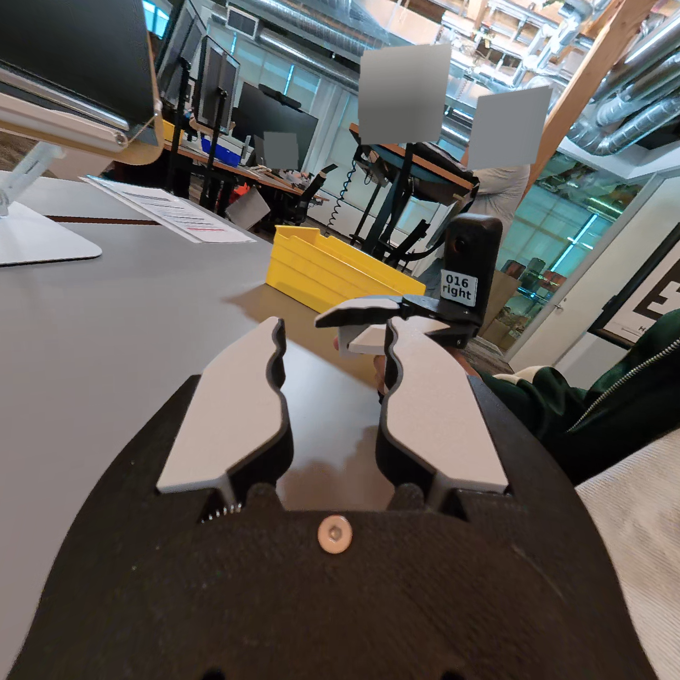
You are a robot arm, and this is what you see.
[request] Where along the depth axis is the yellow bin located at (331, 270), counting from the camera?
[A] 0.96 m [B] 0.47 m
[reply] [B]
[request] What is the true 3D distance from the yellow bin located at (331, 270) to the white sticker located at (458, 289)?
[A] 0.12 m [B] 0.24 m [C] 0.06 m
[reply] [B]
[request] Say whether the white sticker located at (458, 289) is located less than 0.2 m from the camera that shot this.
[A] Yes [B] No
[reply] [B]
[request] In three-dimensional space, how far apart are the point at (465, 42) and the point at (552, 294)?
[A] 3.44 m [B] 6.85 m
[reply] [A]
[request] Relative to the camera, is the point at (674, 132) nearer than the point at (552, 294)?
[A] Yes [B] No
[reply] [A]
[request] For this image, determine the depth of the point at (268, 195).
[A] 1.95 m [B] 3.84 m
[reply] [B]
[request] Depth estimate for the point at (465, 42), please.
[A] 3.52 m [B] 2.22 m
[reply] [A]
